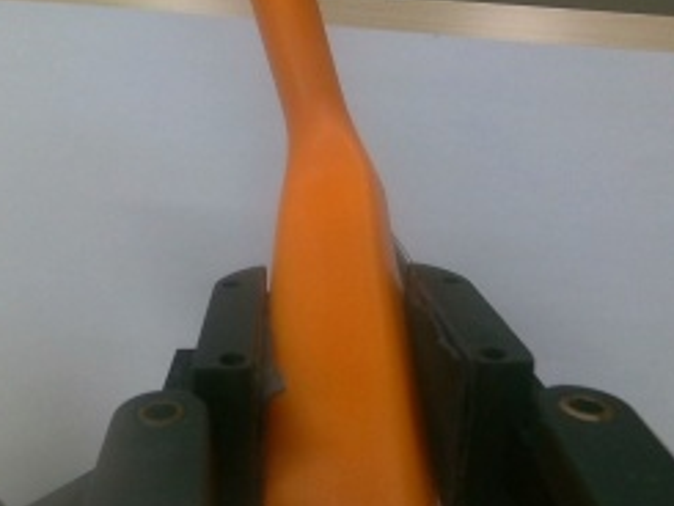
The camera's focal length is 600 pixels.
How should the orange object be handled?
Grip firmly by its wide part
Given the surface at (61, 20) and the spot at (337, 364), return the one closer to the camera. Use a full sentence.
From the camera's viewpoint, the closer of the surface at (61, 20) and the spot at (337, 364) is the spot at (337, 364).
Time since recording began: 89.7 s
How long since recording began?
It has been 89.7 s since recording began.
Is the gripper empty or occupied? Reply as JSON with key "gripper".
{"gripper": "occupied"}
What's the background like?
A plain, pale surface with a light-coloured edge
Let me know how far beyond the surface at (361, 221) the surface at (570, 166) sits along the viewing direction. Use a full sentence.
With the surface at (361, 221) set to zero depth, the surface at (570, 166) sits at 12.7 cm.
